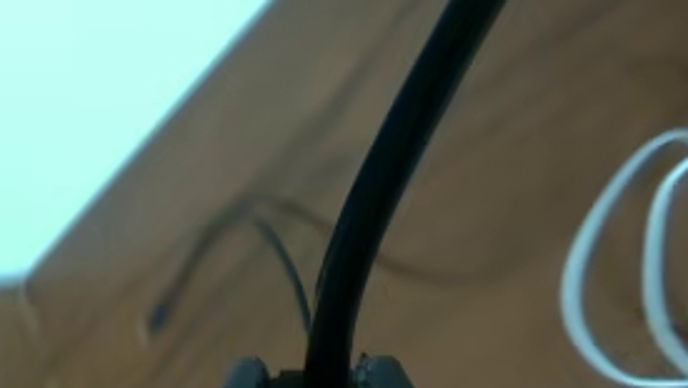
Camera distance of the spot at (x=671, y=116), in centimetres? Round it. 33 centimetres
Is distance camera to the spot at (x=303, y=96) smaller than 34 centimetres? no
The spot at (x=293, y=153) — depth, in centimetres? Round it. 47 centimetres
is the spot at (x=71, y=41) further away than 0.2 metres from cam yes
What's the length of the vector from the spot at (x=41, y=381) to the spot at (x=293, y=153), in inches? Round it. 13 inches
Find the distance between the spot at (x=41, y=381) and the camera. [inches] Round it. 25 inches
